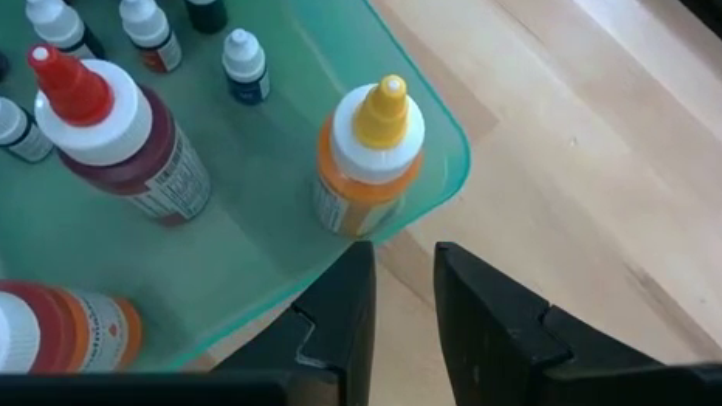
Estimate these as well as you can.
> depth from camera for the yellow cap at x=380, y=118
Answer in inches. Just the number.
5.2
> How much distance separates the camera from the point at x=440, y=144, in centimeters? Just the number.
24.6
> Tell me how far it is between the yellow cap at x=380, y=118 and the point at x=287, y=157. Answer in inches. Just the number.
4.5
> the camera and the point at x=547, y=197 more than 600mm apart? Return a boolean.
false
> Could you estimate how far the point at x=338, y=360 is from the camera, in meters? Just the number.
0.062
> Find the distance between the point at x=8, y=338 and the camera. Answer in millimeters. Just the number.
122
